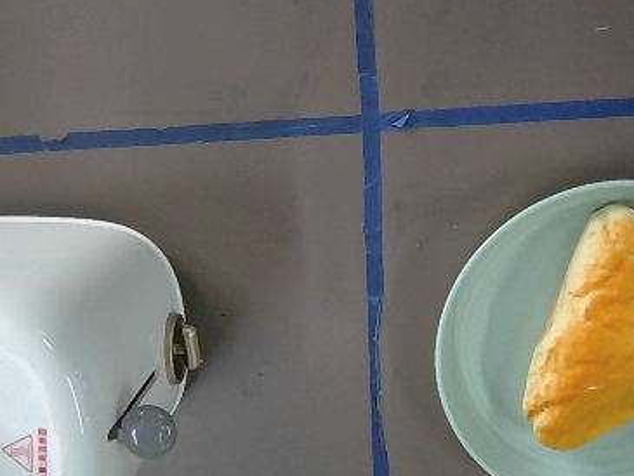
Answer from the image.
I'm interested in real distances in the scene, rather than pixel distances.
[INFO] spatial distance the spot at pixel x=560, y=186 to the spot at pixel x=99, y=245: 254mm
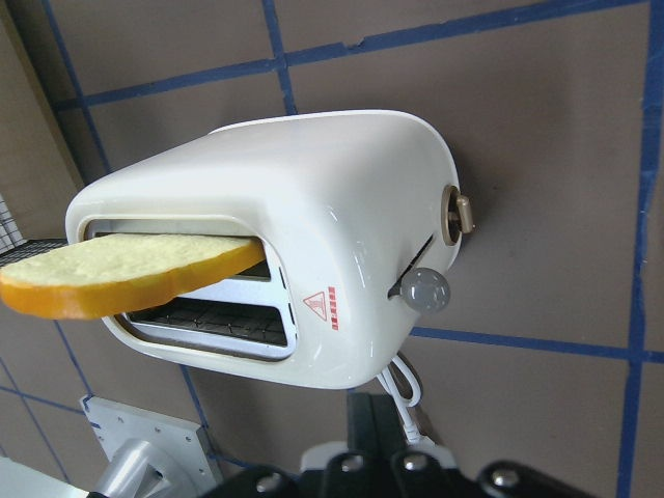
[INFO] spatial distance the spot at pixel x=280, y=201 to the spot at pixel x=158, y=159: 127mm
